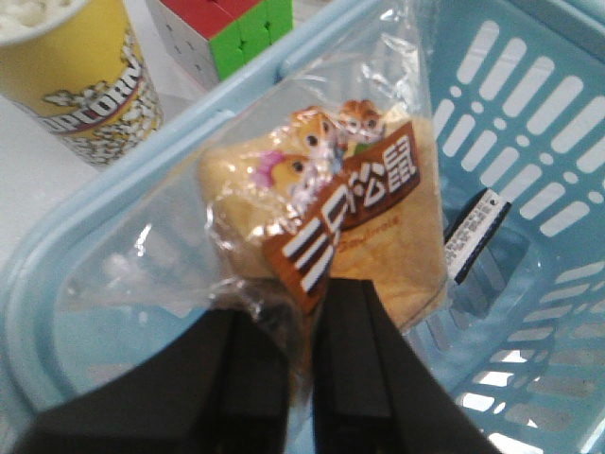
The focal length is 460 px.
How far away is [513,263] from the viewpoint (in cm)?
36.5

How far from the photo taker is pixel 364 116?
0.125m

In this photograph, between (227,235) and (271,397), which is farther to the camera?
(227,235)

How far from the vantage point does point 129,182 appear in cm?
20.2

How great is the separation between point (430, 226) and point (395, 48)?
57 millimetres

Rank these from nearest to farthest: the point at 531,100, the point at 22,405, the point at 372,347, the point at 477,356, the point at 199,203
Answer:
1. the point at 372,347
2. the point at 199,203
3. the point at 22,405
4. the point at 531,100
5. the point at 477,356

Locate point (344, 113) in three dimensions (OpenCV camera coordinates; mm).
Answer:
(11, -25, 123)

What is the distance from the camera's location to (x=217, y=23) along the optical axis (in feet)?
1.158

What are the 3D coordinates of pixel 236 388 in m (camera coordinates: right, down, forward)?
(-0.012, 0.032, 0.081)

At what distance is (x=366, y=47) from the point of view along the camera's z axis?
14.0cm

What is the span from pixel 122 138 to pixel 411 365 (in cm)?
35.0

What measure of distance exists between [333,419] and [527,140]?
0.288 m

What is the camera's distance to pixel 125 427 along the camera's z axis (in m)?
0.061

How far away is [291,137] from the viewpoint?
109 mm

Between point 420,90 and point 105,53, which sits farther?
point 105,53

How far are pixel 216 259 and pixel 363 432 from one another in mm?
53

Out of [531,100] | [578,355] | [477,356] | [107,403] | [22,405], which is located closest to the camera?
[107,403]

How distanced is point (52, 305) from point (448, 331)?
10.49 inches

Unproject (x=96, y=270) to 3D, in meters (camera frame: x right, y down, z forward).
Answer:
(-0.075, 0.023, 0.170)

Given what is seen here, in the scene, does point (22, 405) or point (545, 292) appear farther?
point (545, 292)

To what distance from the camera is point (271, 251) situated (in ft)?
0.314

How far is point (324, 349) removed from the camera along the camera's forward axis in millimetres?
92

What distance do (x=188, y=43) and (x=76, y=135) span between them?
0.115m
